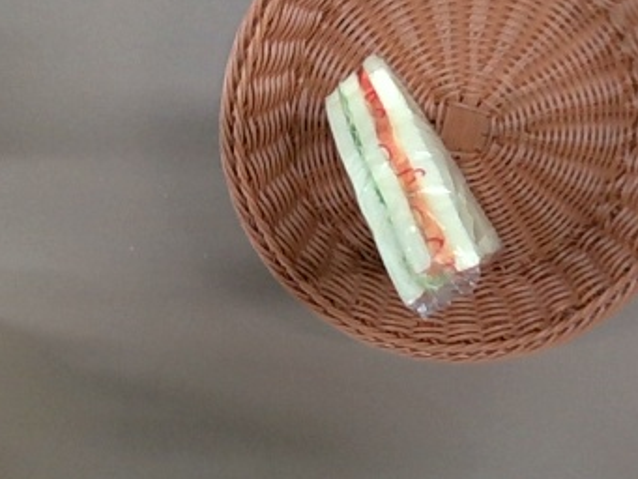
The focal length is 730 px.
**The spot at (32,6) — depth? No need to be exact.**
19 inches

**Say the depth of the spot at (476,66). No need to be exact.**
18 inches

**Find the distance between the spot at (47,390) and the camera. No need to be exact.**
23 inches

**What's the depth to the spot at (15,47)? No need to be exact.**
19 inches

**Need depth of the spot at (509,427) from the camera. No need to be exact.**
22 inches

